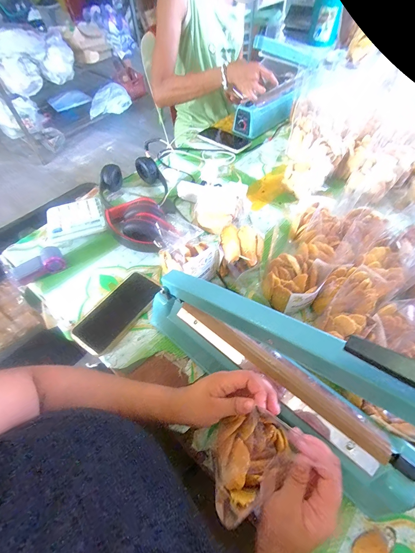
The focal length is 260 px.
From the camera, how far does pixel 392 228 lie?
490mm

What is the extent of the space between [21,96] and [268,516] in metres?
2.331

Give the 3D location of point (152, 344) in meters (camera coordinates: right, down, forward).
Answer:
(-0.093, 0.116, 0.445)

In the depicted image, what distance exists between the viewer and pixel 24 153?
1774mm

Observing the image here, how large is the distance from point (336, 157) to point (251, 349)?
1.829 feet

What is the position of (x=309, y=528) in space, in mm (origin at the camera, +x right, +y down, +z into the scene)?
(92, 229, 235)

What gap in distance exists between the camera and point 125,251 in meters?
0.577

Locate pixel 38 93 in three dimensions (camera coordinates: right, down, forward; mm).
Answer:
(-1085, -1176, 1666)

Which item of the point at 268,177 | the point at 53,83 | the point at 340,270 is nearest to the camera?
the point at 340,270

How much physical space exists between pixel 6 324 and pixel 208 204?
2.850ft

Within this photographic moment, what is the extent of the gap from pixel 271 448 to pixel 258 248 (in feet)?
1.020

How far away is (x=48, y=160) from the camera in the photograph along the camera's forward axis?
1.796 m

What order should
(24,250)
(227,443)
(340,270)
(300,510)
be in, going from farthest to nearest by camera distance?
(24,250)
(340,270)
(227,443)
(300,510)

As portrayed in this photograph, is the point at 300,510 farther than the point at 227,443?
No

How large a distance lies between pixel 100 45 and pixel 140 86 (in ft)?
1.308

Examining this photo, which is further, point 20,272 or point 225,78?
point 225,78

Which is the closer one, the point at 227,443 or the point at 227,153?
the point at 227,443

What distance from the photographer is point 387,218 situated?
0.503 metres

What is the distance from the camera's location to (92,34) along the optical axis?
1857mm

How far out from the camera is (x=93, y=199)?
24.99 inches

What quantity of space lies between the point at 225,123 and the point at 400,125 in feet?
1.672

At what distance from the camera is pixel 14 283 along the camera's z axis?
3.229 ft

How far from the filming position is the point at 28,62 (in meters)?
1.469
